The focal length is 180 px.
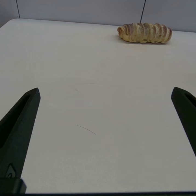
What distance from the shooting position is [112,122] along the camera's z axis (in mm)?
260

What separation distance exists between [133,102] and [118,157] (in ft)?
0.363

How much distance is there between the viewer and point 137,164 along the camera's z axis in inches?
8.28

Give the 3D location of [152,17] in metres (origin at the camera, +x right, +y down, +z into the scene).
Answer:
(0.181, -0.266, 0.583)

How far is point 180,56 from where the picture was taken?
45.1cm

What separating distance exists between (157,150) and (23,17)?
0.580 m

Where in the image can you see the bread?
[144, 33]

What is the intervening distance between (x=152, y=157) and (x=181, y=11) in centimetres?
53.9

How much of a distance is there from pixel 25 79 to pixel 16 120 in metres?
0.257

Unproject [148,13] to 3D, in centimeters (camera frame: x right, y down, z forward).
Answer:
(16.6, -27.4, 57.5)

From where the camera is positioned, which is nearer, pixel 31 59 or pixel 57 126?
pixel 57 126

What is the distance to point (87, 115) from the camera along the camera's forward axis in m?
0.267

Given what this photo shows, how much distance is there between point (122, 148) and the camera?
227 millimetres

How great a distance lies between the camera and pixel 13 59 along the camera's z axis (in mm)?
381

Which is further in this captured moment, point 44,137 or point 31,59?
point 31,59

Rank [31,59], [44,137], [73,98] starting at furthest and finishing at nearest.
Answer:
[31,59]
[73,98]
[44,137]

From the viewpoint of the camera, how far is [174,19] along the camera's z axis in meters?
0.587

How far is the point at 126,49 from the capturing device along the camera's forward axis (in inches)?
17.97
